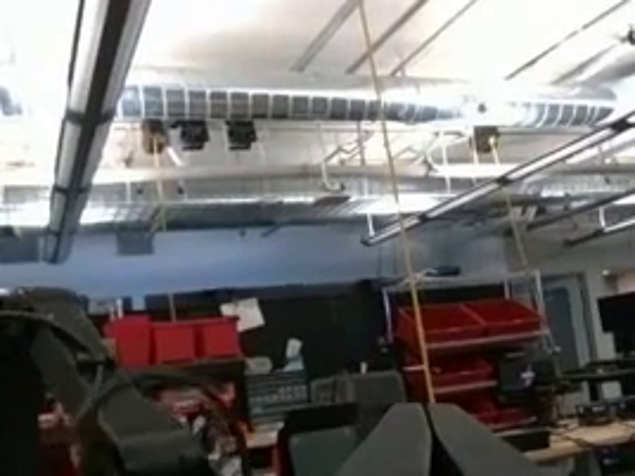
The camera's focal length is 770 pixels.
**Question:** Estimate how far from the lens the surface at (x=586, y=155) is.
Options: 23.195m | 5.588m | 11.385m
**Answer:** 5.588m

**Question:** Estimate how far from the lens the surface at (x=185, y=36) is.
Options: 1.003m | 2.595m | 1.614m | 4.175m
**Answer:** 4.175m

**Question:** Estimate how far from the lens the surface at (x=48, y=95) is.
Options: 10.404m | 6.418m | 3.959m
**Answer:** 3.959m

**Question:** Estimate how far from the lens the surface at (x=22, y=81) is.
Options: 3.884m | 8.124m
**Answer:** 3.884m

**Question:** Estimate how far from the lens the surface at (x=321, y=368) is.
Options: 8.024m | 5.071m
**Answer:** 5.071m

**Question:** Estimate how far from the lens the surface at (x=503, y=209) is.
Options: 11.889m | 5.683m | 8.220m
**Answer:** 5.683m

